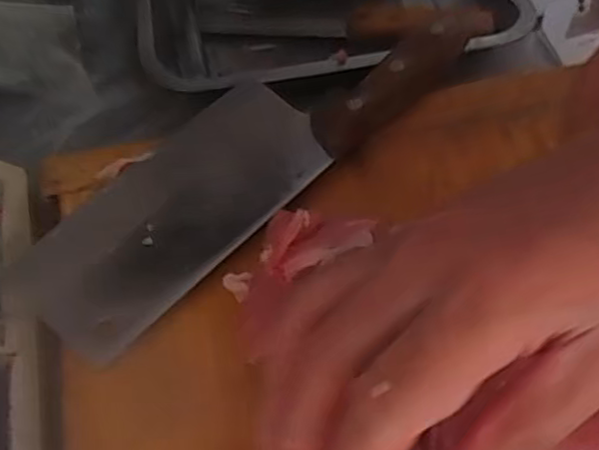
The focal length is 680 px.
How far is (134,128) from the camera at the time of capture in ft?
1.537

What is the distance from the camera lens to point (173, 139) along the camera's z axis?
0.420 meters

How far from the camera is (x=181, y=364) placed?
0.336 meters

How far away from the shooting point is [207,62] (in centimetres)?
51.0

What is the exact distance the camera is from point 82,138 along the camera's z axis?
454 mm

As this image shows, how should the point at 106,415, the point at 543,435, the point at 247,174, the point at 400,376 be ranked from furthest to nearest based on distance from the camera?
the point at 247,174
the point at 106,415
the point at 543,435
the point at 400,376

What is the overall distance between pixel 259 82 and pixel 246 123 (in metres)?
0.043

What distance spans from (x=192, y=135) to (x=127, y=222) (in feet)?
0.240

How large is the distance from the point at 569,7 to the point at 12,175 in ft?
3.454

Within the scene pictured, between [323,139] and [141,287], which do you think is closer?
[141,287]

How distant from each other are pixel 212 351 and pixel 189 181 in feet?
0.346

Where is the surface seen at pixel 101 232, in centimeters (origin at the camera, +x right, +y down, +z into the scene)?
(-11.0, 0.4, 37.8)

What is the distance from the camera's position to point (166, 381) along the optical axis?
1.086ft

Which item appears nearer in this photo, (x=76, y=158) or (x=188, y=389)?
(x=188, y=389)

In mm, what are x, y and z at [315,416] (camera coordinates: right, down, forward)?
(5, 58, 205)

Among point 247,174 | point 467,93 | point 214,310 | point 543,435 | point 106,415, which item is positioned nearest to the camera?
point 543,435

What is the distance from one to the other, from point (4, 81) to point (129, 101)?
0.083 meters

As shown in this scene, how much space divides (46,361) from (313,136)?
193mm

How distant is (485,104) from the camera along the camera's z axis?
0.434 m

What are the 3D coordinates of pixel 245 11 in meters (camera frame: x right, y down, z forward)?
(-0.044, -0.173, 0.554)

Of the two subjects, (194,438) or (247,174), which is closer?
(194,438)

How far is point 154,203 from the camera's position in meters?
0.388

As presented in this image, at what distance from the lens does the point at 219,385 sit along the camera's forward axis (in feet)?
1.095
